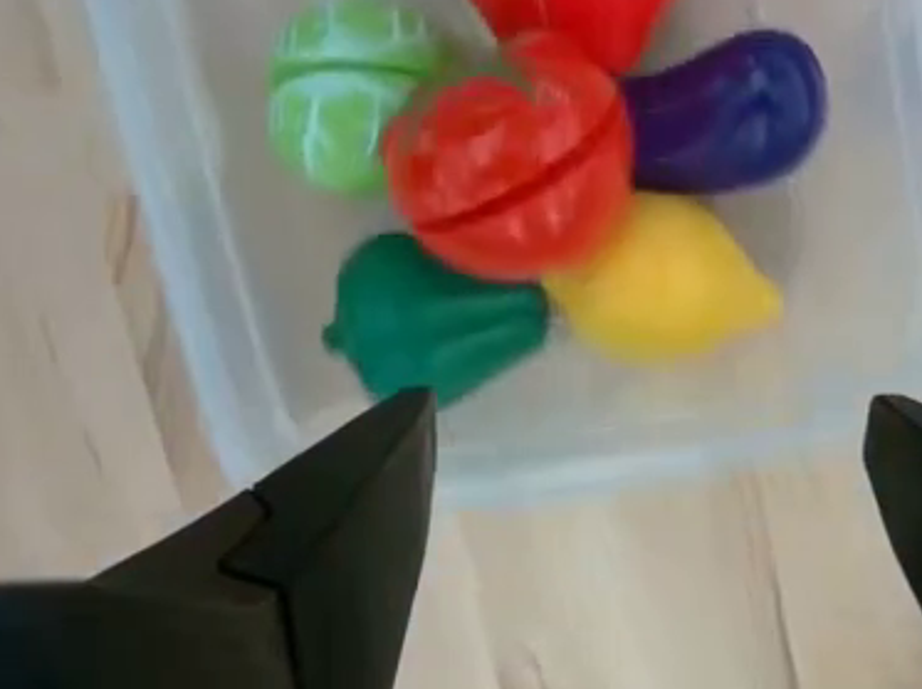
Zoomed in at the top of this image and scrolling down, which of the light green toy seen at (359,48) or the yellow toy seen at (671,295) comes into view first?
The light green toy.
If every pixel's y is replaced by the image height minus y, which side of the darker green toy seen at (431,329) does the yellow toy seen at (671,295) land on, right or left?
Right.
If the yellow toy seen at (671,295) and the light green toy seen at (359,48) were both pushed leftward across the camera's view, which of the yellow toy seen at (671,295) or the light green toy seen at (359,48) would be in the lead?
The light green toy.
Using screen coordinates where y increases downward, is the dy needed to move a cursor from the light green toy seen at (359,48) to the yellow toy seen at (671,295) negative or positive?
Positive.
